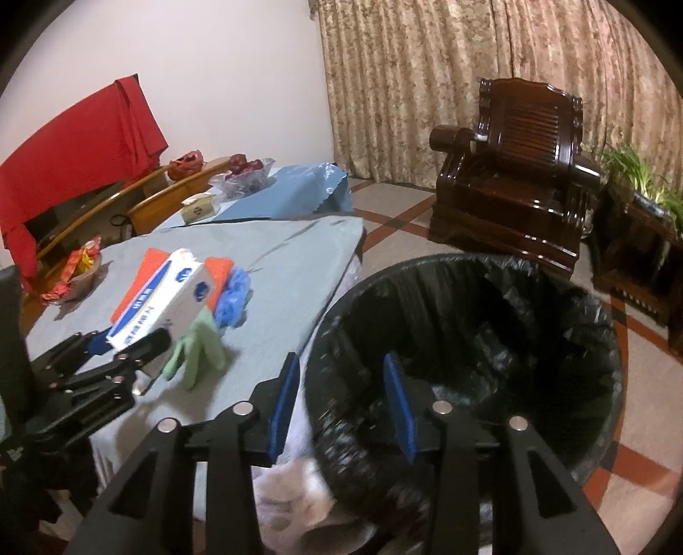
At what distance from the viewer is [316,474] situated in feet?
0.625

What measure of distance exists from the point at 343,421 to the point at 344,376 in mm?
50

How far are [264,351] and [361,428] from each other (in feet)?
0.486

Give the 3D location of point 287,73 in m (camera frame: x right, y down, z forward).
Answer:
(-0.485, -1.933, 1.693)

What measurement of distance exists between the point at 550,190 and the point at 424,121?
3.805ft

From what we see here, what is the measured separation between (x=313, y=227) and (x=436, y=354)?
0.326 metres

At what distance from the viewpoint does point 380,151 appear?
213.4 cm

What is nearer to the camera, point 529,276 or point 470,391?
point 529,276

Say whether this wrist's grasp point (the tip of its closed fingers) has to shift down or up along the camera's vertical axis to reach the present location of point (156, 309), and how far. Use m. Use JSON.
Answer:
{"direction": "up", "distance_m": 0.022}

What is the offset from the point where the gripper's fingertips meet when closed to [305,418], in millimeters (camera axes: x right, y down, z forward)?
(-36, 85, 101)

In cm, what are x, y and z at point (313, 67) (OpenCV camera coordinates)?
(-27.2, -215.7, 183.2)

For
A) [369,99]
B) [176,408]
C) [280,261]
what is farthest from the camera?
[369,99]

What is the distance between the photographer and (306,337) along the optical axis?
288 mm

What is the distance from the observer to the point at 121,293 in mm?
475

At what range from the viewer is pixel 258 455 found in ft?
0.197

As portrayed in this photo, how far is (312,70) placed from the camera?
1.841 meters

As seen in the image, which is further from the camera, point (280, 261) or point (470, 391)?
point (280, 261)

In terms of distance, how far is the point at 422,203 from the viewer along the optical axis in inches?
70.27

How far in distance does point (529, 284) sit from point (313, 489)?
34.9cm

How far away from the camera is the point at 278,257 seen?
0.449m

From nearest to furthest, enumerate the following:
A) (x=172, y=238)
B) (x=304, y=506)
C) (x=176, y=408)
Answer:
1. (x=304, y=506)
2. (x=176, y=408)
3. (x=172, y=238)

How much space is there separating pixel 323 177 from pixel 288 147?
1.402m

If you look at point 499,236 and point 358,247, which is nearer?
point 358,247

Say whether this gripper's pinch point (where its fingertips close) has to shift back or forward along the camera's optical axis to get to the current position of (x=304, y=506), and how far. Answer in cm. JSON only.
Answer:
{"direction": "forward", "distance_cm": 3.4}

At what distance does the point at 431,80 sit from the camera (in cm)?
143.5

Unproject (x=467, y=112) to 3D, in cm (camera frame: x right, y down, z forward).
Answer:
(91.2, -129.9, 142.0)

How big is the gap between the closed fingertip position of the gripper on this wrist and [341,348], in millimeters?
126
